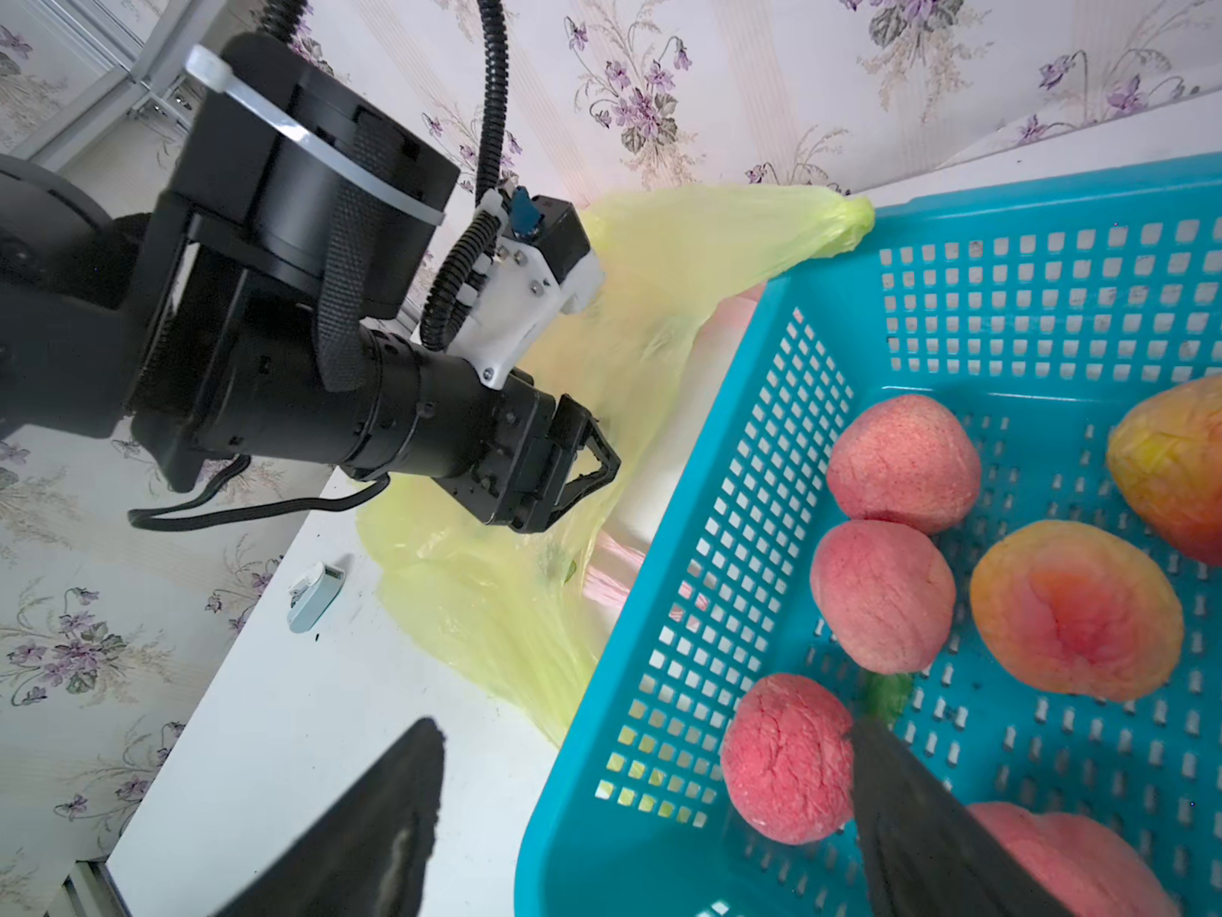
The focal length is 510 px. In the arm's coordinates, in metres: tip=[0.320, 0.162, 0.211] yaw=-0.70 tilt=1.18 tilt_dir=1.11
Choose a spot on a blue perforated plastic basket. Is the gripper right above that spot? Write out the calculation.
Blue perforated plastic basket: at (1089, 277)
Going straight down, the gripper lands at: (846, 823)
Offset right in the picture ≈ 0.164 m
Offset up in the picture ≈ 0.194 m
Picture right, in the arm's axes = (cos(yaw), sin(yaw)) = (cos(-0.70), sin(-0.70)) = (0.765, -0.644)
Picture up, in the arm's axes = (-sin(yaw), cos(yaw)) = (0.644, 0.765)
Move = offset right * picture right + offset up * picture up = 0.164 * (0.765, -0.644) + 0.194 * (0.644, 0.765) = (0.250, 0.043) m
Goal = tip + move = (0.320, 0.162) + (0.250, 0.043) = (0.570, 0.205) m
Length of the move = sqrt(0.250^2 + 0.043^2) = 0.254 m
Lined up (within 0.02 m)? 0.254 >= 0.02, so no
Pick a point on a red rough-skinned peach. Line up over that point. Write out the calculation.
Red rough-skinned peach: at (790, 759)
Going straight down, the gripper lands at: (846, 823)
Offset right in the picture ≈ -0.014 m
Offset up in the picture ≈ 0.020 m
Picture right, in the arm's axes = (cos(yaw), sin(yaw)) = (cos(-0.70), sin(-0.70)) = (0.765, -0.644)
Picture up, in the arm's axes = (-sin(yaw), cos(yaw)) = (0.644, 0.765)
Move = offset right * picture right + offset up * picture up = -0.014 * (0.765, -0.644) + 0.020 * (0.644, 0.765) = (0.002, 0.024) m
Goal = tip + move = (0.320, 0.162) + (0.002, 0.024) = (0.322, 0.186) m
Length of the move = sqrt(0.002^2 + 0.024^2) = 0.024 m
Already lined up (within 0.02 m)? 0.024 >= 0.02, so no
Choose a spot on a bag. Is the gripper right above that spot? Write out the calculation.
Bag: at (852, 217)
Going straight down, the gripper lands at: (846, 823)
Offset right in the picture ≈ 0.075 m
Offset up in the picture ≈ 0.224 m
Picture right, in the arm's axes = (cos(yaw), sin(yaw)) = (cos(-0.70), sin(-0.70)) = (0.765, -0.644)
Picture up, in the arm's axes = (-sin(yaw), cos(yaw)) = (0.644, 0.765)
Move = offset right * picture right + offset up * picture up = 0.075 * (0.765, -0.644) + 0.224 * (0.644, 0.765) = (0.202, 0.123) m
Goal = tip + move = (0.320, 0.162) + (0.202, 0.123) = (0.522, 0.285) m
Length of the move = sqrt(0.202^2 + 0.123^2) = 0.237 m
Lined up (within 0.02 m)? 0.237 >= 0.02, so no
